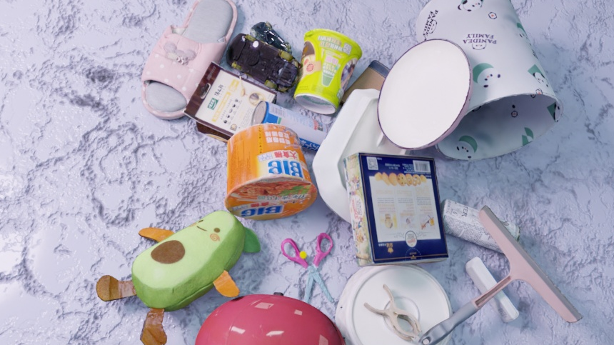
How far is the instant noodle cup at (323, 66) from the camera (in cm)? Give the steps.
Opposite edges: (338, 32), (304, 108)
Real size: about 15.0 cm
Size in pixels = sqrt((338 - 304)^2 + (108 - 32)^2) = 83 px
Focal length: about 660 px
Distance from the camera = focal length * real size / size in pixels = 660 * 15.0 / 83 = 119.3 cm
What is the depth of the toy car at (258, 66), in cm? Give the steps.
Opposite edges: (228, 46), (296, 78)
Real size: about 13.4 cm
Size in pixels = sqrt((296 - 228)^2 + (78 - 46)^2) = 75 px
Distance from the camera = focal length * real size / size in pixels = 660 * 13.4 / 75 = 117.9 cm
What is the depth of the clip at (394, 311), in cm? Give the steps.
Opposite edges: (383, 287), (420, 326)
Real size: about 8.7 cm
Size in pixels = sqrt((420 - 383)^2 + (326 - 287)^2) = 54 px
Distance from the camera = focal length * real size / size in pixels = 660 * 8.7 / 54 = 106.3 cm
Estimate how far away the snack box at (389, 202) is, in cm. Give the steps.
Opposite edges: (396, 154), (396, 264)
Real size: about 18.1 cm
Size in pixels = 264 - 154 = 110 px
Distance from the camera = focal length * real size / size in pixels = 660 * 18.1 / 110 = 108.6 cm
